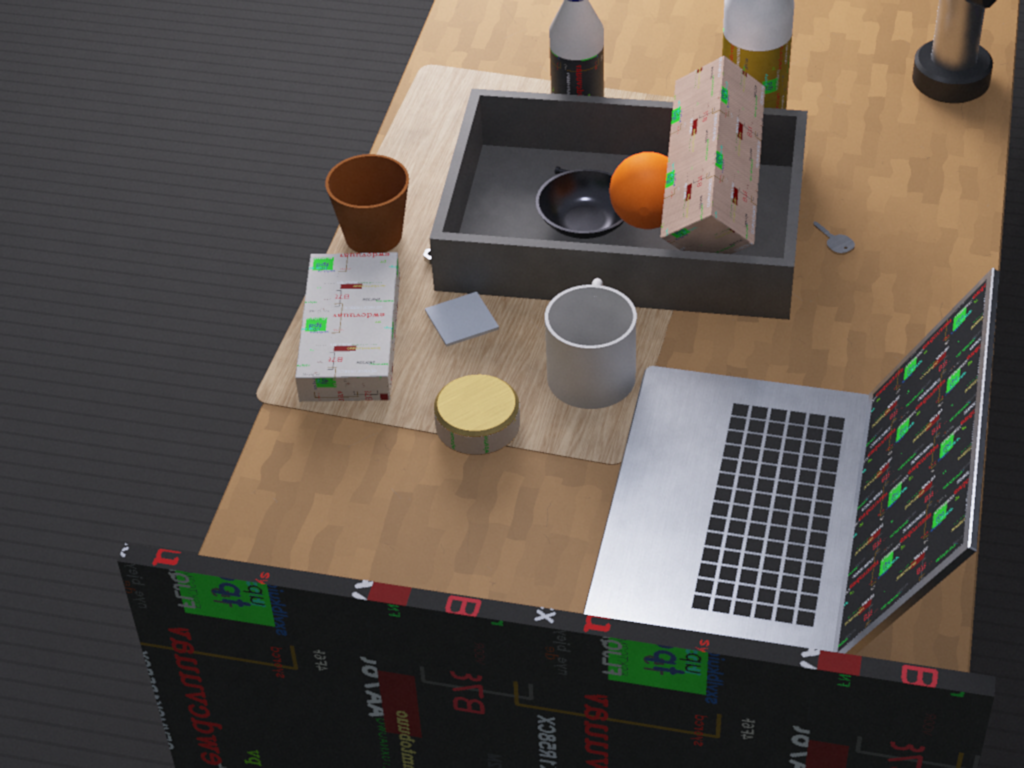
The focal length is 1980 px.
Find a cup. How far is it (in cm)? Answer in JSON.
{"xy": [369, 201], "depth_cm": 220.4}
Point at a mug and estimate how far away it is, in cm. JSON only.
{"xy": [591, 365], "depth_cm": 195.6}
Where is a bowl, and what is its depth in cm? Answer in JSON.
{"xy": [578, 204], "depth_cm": 221.2}
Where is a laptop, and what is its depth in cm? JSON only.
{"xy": [801, 495], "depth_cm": 189.2}
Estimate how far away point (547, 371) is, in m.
2.014
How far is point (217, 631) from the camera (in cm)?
175.3
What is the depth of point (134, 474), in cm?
277.5
